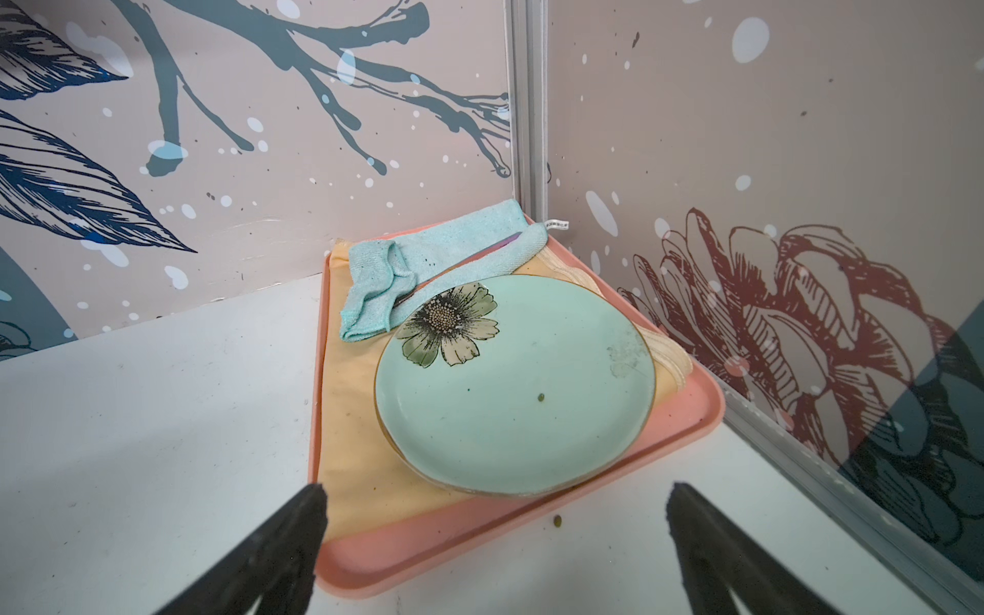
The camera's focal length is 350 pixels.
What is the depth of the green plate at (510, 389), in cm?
24.8
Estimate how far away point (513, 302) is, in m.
0.322
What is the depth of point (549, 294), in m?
0.318
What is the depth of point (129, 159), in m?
0.350
